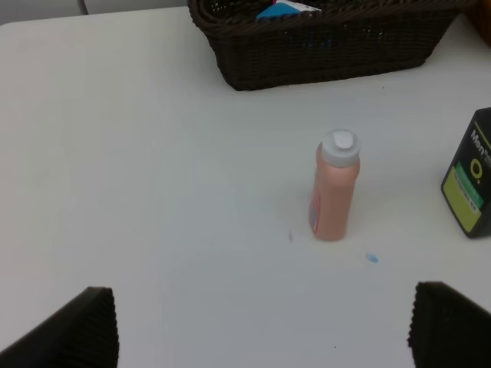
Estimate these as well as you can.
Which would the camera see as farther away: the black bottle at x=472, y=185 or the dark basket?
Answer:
dark basket
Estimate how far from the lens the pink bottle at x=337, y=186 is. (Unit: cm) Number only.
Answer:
35.7
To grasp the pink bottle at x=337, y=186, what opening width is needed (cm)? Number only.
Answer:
3.3
